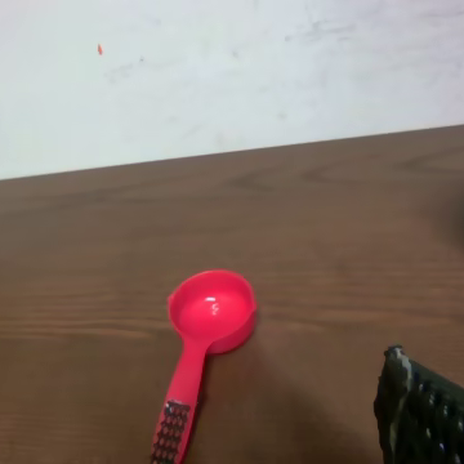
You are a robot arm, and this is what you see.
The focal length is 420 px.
Measure the sideways offset of the scoop at (x=212, y=303) from the jaws.
Answer:
right by 0.022 meters
Is the scoop at (x=212, y=303) still farther away than 0.096 meters along the line the tool tip is pointing?
Answer:
yes
